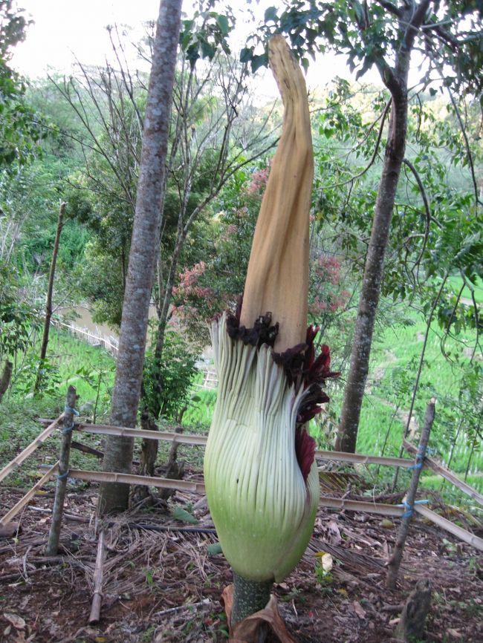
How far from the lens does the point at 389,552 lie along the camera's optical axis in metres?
2.58

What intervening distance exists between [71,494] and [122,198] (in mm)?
4550

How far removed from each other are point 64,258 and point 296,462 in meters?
18.0

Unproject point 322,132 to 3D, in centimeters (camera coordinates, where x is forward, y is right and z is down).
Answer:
(469, 71, -166)

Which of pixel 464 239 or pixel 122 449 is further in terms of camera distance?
pixel 464 239

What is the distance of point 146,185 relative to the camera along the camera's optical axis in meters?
2.55

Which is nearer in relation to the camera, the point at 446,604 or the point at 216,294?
the point at 446,604

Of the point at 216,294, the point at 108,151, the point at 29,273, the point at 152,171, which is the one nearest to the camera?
the point at 152,171

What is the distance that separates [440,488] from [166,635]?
13.0 ft

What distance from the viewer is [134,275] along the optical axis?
258cm

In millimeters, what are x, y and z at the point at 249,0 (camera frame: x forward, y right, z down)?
(3252, 48, -1960)

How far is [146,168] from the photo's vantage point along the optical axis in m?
2.56

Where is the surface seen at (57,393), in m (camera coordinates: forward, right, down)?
(6.50, -2.24, 0.88)

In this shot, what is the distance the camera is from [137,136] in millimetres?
6172

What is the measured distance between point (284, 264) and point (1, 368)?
22.1ft

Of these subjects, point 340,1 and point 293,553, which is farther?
point 340,1

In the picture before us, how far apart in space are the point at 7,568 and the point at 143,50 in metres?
5.32

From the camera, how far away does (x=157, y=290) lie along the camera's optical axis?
26.9ft

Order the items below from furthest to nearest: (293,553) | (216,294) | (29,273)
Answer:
(29,273) > (216,294) > (293,553)

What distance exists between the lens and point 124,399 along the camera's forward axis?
257 cm

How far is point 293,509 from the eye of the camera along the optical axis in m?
1.29

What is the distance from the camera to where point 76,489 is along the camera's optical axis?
2.99m

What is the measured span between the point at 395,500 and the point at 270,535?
2070mm
